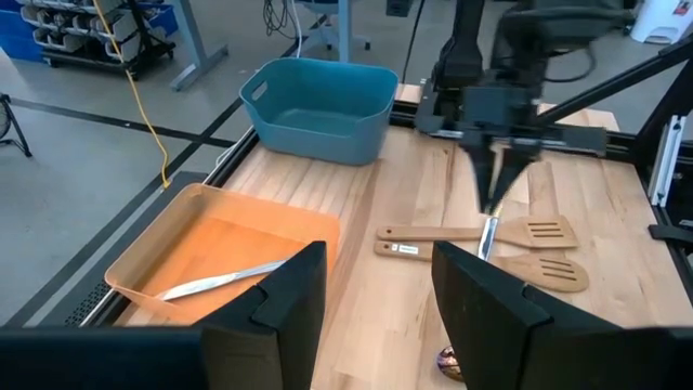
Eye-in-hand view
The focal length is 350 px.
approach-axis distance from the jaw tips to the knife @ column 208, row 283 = 319 mm
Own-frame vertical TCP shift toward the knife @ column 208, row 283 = down
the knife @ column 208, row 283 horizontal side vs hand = left
